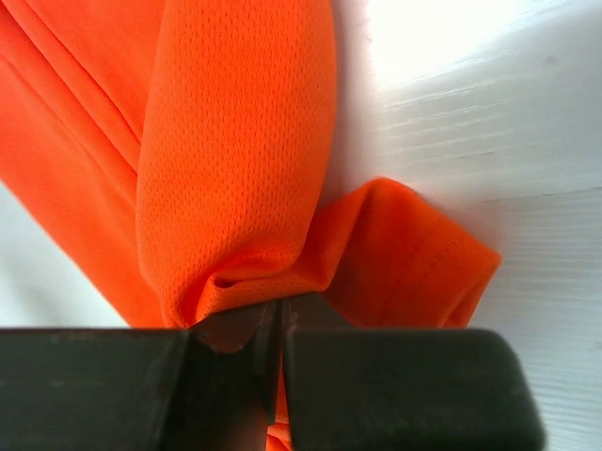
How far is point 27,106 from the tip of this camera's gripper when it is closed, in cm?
15.2

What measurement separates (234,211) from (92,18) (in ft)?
0.325

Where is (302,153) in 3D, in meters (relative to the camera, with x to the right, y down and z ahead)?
(0.000, -0.020, 0.097)

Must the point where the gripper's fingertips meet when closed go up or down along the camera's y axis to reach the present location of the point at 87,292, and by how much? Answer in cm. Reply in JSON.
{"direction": "down", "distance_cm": 3.1}

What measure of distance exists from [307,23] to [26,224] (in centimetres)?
29.2

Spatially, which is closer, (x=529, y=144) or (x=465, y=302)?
(x=529, y=144)

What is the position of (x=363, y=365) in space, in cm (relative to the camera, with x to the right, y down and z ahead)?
(0.6, 1.2, 3.3)

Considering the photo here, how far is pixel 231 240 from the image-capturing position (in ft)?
0.317

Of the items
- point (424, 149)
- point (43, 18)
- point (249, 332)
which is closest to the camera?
point (249, 332)

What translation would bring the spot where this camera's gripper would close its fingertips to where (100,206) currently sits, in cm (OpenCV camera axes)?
(-9.9, -3.0, 4.1)

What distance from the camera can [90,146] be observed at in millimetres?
160

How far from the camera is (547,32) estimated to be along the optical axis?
0.076 m

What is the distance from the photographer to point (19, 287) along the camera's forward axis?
34.6 cm

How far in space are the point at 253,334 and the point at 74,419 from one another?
5.0cm

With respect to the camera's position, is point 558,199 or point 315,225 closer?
point 558,199

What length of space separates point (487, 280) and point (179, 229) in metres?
0.089

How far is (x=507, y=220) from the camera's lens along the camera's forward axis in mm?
99

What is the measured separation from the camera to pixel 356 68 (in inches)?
3.84

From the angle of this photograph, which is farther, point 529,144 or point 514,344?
point 514,344

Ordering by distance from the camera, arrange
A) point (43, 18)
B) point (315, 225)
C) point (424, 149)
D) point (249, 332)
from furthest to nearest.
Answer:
point (43, 18)
point (315, 225)
point (424, 149)
point (249, 332)

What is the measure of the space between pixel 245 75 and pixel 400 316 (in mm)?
87

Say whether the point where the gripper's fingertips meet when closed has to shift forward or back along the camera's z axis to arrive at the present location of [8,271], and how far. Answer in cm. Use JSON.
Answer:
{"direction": "forward", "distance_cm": 18.7}

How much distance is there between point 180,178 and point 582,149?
0.324 ft

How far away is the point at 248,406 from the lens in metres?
0.066

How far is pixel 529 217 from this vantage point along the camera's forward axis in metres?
0.096

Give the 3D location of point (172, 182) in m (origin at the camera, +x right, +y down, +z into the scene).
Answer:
(-0.035, -0.013, 0.100)

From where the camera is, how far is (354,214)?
114 millimetres
